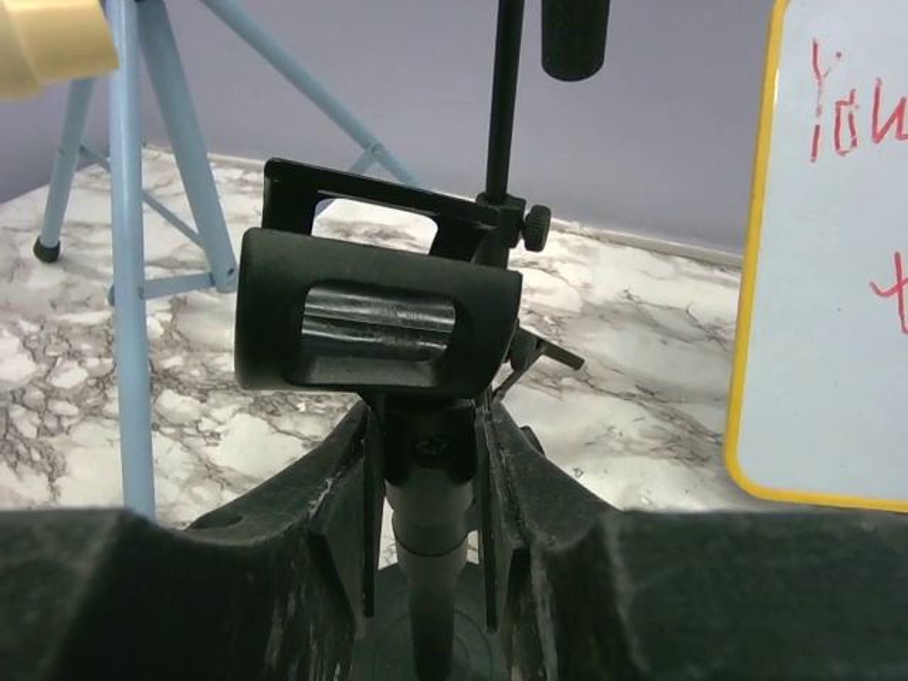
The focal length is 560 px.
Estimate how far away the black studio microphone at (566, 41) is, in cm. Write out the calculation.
Physical size: about 3.6 cm
Endpoints: (542, 41), (605, 41)
Size in pixels = 605 - 542 = 63 px
Depth = focal length * physical size / size in pixels = 560 * 3.6 / 63 = 32.0 cm
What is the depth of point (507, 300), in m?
0.095
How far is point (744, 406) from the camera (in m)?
0.298
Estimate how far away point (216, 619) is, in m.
0.054
